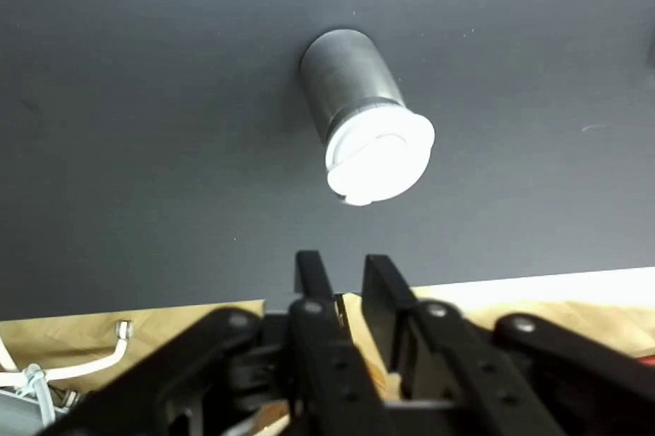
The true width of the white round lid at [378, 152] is 94 millimetres.
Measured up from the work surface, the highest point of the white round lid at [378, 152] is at 248 millimetres.
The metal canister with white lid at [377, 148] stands 248 millimetres high.
